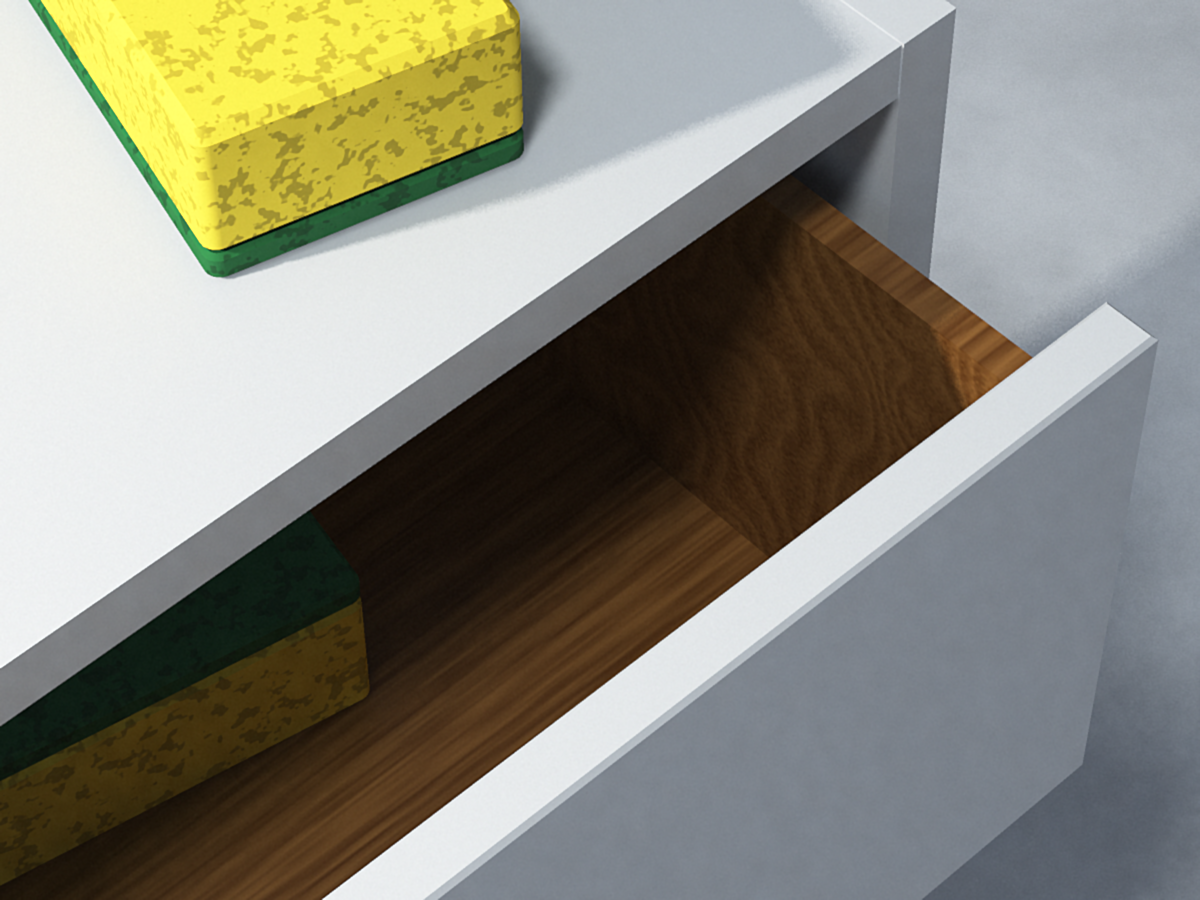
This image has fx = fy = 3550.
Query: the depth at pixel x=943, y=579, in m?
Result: 0.608
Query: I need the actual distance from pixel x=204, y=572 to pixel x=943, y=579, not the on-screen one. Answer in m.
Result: 0.127
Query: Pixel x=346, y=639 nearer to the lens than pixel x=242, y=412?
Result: No.
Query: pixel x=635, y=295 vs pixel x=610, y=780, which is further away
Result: pixel x=635, y=295
